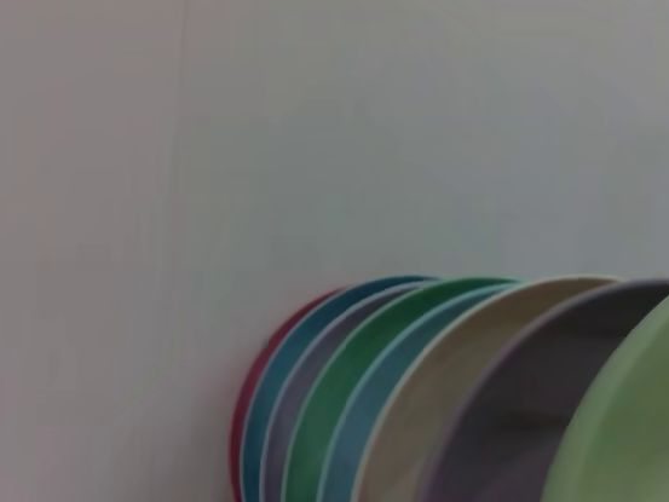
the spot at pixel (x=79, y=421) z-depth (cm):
42.5
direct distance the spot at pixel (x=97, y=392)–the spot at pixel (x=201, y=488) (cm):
8.4
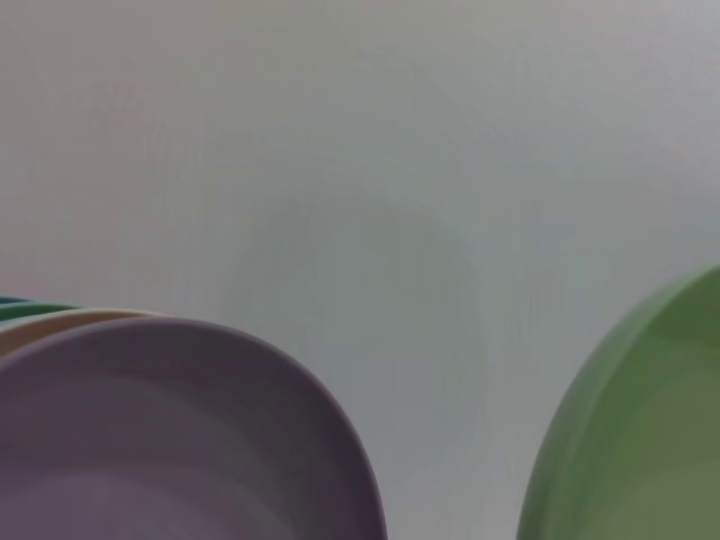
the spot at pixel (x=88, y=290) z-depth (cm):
42.2
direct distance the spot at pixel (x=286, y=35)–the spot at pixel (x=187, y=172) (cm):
11.3
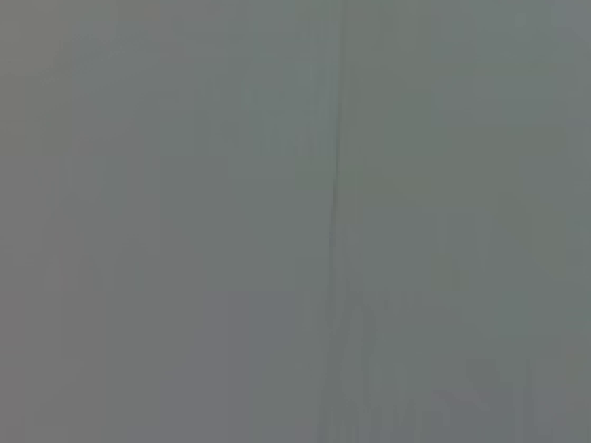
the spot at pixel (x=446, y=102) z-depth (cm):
50.7
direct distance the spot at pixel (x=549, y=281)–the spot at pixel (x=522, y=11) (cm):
10.8
